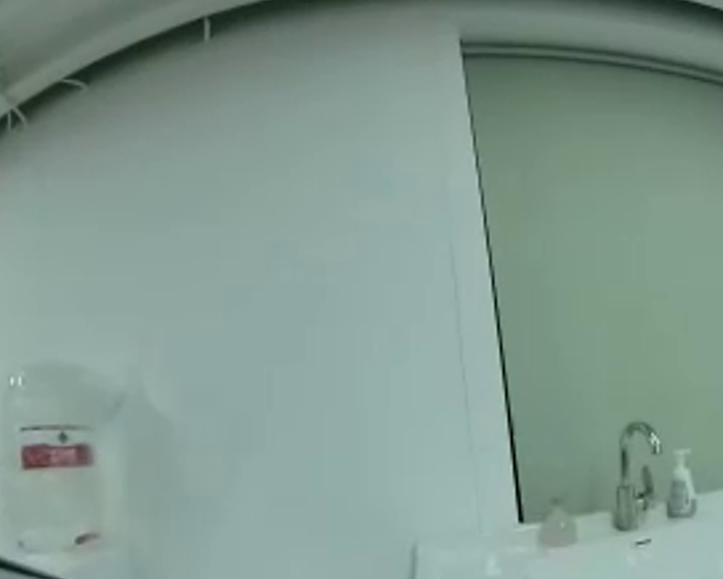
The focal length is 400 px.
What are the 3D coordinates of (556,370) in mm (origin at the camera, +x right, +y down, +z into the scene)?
(550, 214, 1035)

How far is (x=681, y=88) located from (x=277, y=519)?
7.152 ft

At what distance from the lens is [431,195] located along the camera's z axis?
1.13 m

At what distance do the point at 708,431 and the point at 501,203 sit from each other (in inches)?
39.04

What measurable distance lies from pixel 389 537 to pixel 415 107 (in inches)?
48.38

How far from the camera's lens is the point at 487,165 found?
1.34 m

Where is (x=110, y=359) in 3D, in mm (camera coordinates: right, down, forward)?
(-764, 170, 1190)

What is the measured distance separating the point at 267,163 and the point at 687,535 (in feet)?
5.00

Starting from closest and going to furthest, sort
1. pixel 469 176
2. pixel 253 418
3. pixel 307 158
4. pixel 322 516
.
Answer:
pixel 322 516 < pixel 253 418 < pixel 469 176 < pixel 307 158

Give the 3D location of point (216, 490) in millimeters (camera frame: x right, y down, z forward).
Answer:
(-401, 490, 974)

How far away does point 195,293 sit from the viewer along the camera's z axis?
1186 millimetres

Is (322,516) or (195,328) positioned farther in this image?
(195,328)

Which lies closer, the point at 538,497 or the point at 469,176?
the point at 538,497

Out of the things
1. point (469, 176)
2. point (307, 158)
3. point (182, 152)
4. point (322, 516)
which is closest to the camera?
point (322, 516)

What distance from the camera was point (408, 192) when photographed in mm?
1151

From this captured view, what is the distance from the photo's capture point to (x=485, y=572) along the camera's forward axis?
62.9 centimetres

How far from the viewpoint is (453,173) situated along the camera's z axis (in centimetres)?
114.7

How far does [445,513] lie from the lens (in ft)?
2.70

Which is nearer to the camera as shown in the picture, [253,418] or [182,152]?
[253,418]

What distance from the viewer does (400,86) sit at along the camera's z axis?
1.31 metres

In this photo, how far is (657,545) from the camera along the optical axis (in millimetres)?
586

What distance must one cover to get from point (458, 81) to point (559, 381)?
3.290ft

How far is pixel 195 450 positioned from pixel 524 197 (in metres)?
1.23
